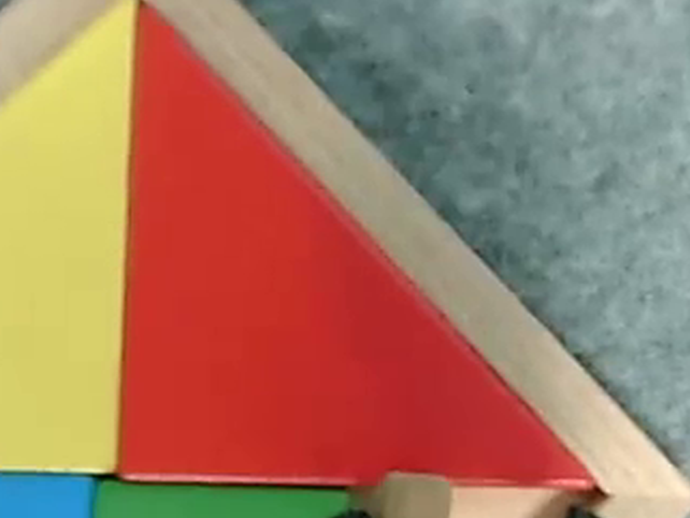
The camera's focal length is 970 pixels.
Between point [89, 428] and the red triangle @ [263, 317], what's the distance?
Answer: 29 millimetres.
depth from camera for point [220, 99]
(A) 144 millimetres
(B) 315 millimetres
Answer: (A) 144 millimetres
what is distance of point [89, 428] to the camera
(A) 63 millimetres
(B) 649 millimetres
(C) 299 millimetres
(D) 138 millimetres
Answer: (D) 138 millimetres
